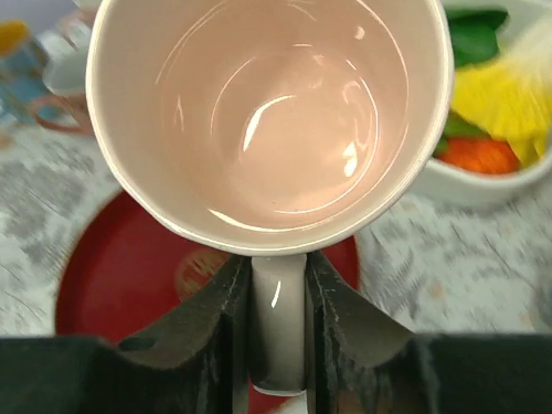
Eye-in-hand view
Relative to the camera, the empty mug near (272, 80) sits at a depth of 6 in.
In camera coordinates, the point at (483, 237) has a depth of 18 in.
Of the point at (477, 82) and the point at (20, 385), the camera is farther from the point at (477, 82).
Given the point at (255, 332) and the point at (467, 106), the farther one from the lens is the point at (467, 106).
